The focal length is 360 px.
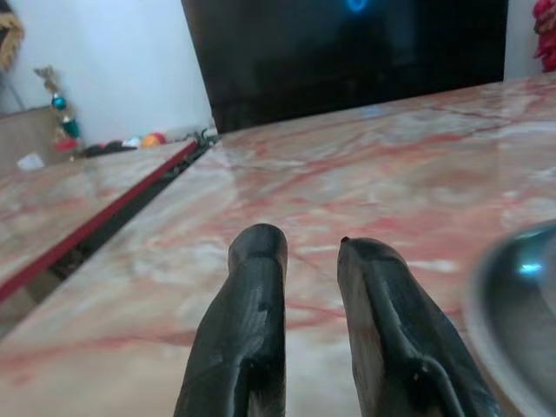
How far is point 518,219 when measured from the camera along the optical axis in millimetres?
300

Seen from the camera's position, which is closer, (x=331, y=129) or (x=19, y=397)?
(x=19, y=397)

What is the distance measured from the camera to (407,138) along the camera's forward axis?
22.27 inches

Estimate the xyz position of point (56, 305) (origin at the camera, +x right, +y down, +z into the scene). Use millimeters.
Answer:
(-221, 95, 341)

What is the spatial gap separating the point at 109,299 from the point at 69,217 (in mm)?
336

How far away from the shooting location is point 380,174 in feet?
1.502

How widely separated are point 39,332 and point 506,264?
37.2 cm

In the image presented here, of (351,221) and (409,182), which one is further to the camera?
(409,182)

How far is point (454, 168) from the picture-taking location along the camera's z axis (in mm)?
424

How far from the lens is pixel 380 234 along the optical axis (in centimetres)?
32.9

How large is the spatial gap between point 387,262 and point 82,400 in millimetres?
244

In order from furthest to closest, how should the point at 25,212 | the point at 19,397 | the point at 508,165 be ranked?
1. the point at 25,212
2. the point at 508,165
3. the point at 19,397

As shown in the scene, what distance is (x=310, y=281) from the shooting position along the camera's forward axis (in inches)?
11.39

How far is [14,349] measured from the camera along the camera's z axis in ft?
0.967

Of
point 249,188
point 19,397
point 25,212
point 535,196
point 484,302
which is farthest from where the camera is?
point 25,212

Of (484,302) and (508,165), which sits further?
(508,165)

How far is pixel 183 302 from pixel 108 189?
495 millimetres

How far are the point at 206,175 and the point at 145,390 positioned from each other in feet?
1.440

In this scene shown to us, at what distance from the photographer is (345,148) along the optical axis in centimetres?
58.6

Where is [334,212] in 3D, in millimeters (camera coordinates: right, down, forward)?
(59, 5, 387)

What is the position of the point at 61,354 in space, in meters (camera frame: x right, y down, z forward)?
(-0.174, 0.116, 0.274)

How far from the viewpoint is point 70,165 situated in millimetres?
1030

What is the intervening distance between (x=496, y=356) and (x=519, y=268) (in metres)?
0.079
